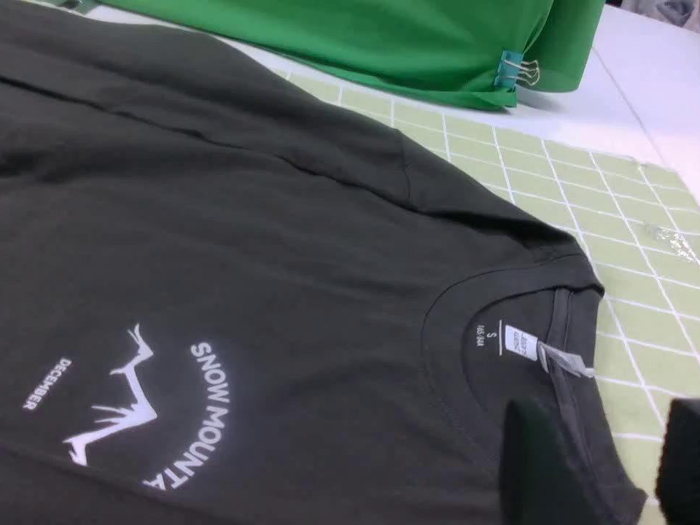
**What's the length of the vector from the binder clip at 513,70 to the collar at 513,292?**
~0.324 m.

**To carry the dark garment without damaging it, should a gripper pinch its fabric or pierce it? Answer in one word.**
Pinch

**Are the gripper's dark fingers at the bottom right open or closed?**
Open, with a gap between them

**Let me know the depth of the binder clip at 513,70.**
~0.649 m.

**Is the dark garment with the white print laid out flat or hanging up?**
Laid out flat

